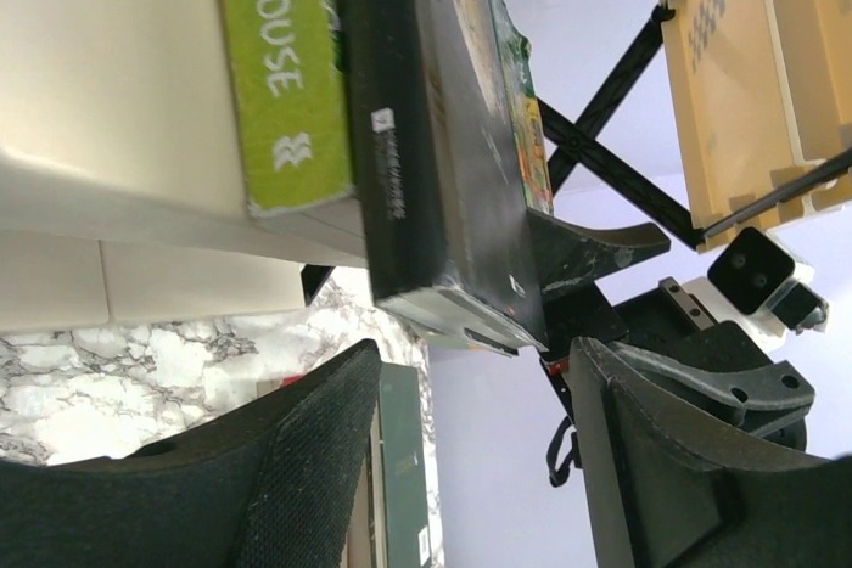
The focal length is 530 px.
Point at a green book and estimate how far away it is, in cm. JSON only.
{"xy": [280, 15], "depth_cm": 10.0}
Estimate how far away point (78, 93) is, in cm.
6.7
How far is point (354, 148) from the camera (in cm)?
9.6
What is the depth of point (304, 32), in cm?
9.9
